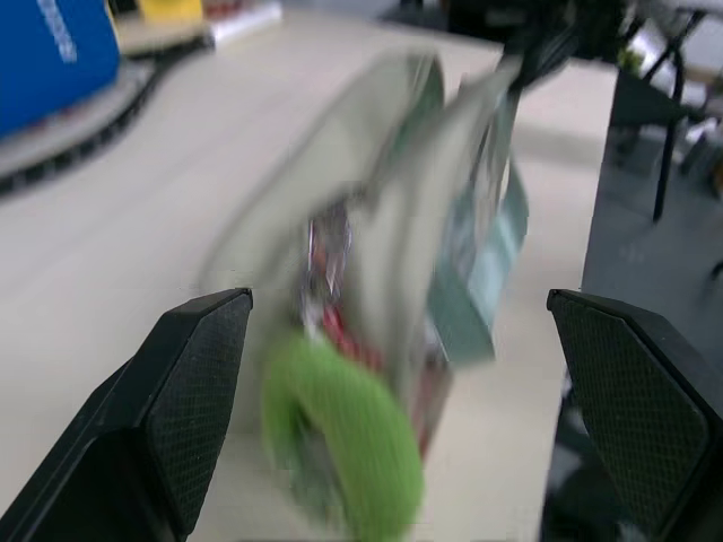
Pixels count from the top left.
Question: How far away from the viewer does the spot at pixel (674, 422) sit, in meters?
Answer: approximately 0.062 m

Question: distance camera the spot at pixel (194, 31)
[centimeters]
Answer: approximately 68.9 cm

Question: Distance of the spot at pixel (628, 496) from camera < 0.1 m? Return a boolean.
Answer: true

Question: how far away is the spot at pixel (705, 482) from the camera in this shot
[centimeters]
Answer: approximately 5.8 cm

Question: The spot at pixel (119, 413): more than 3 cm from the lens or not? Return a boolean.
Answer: true

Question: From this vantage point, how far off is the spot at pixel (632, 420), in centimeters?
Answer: approximately 7.1 cm

